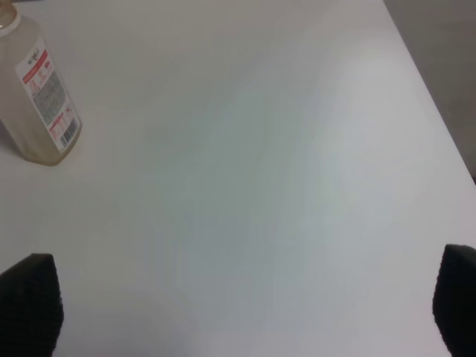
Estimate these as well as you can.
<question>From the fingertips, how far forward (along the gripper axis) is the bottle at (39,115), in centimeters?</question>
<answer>The bottle at (39,115): 27.7 centimeters.</answer>
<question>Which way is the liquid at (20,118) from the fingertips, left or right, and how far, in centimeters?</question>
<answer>Probably 18.5 centimeters to the left.</answer>
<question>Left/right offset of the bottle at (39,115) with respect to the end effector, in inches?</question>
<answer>6.7 inches to the left, roughly.</answer>
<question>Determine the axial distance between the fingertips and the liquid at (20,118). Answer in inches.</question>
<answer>Estimated 10.7 inches.</answer>
